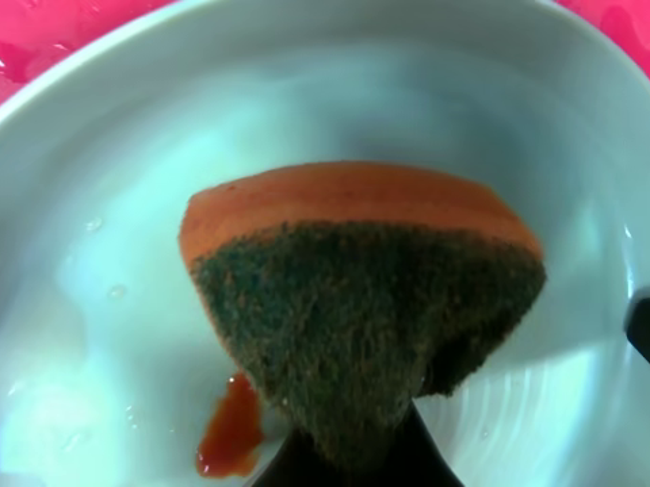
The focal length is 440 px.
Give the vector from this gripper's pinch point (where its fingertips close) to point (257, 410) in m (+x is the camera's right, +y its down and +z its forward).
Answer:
(-0.022, 0.002, 0.000)

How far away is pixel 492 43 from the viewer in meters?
0.08

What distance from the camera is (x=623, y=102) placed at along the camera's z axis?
0.09m

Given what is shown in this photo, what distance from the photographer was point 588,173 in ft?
0.33

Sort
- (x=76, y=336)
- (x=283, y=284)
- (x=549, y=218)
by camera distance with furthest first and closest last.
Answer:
(x=549, y=218) > (x=76, y=336) > (x=283, y=284)

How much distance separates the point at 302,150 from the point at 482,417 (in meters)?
0.09

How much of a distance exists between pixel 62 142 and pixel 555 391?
0.429 ft

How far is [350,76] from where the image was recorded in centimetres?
8.1

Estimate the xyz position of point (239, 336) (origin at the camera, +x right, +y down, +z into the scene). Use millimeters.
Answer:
(-13, 14, 68)

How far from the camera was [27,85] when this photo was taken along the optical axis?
0.07 meters

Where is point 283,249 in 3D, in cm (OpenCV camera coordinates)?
(-0.6, 0.1, 6.6)

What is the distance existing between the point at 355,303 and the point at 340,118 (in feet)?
0.13

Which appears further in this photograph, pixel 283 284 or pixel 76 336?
pixel 76 336

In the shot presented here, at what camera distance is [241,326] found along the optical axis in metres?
0.07

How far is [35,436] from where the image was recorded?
0.09 m

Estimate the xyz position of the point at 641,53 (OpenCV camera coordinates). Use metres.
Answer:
(0.084, -0.051, 0.108)

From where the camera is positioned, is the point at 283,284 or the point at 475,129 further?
the point at 475,129

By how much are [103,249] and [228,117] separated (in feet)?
0.11

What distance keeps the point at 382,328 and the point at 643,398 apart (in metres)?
0.11

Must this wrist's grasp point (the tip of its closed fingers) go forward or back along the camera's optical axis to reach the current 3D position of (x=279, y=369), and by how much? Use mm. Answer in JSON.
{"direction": "back", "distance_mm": 29}

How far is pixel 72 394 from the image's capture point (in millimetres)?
86

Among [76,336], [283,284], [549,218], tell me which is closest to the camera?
[283,284]

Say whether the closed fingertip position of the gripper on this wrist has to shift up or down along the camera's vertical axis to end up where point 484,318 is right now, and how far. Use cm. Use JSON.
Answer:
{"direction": "up", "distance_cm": 2.2}

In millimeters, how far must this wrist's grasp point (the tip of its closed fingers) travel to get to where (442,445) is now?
37

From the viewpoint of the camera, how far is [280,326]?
66mm
